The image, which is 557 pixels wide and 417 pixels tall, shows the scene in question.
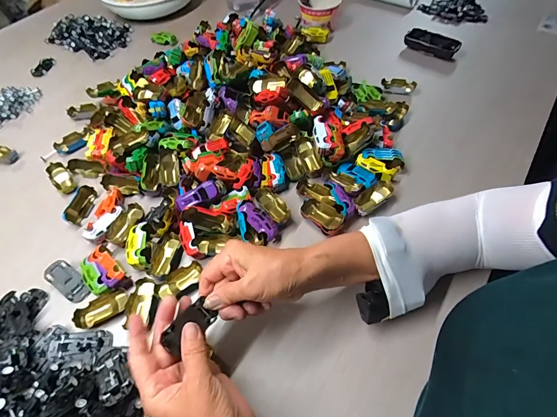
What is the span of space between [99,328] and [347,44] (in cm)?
74.2

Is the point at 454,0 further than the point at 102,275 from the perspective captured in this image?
Yes

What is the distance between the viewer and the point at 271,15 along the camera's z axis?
69.3 centimetres

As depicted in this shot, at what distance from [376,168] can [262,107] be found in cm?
21.2

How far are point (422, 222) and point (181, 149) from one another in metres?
0.372

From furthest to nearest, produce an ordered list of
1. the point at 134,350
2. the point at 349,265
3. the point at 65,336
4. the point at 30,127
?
1. the point at 30,127
2. the point at 65,336
3. the point at 349,265
4. the point at 134,350

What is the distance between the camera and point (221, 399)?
0.273 m

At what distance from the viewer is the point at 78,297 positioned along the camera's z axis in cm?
42.8

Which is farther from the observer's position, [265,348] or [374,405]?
[265,348]

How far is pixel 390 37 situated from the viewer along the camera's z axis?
0.743 m

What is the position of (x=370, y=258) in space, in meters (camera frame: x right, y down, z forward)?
(0.098, 0.053, 0.355)

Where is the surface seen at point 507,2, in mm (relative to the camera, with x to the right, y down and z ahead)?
(589, -530, 850)

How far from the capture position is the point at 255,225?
17.65 inches

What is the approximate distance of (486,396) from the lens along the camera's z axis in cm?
22.0

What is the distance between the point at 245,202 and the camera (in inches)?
18.07

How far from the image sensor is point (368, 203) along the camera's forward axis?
489mm

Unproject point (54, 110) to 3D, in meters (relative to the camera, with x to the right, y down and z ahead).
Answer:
(-0.446, -0.196, 0.659)

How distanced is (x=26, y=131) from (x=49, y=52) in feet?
0.862

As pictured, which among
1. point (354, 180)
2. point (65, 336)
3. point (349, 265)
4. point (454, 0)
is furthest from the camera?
point (454, 0)

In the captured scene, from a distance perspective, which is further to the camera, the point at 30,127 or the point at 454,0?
the point at 454,0

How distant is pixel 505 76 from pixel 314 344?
2.158 feet

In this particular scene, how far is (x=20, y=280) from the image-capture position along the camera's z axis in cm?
44.4

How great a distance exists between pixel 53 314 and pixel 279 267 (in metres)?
0.311
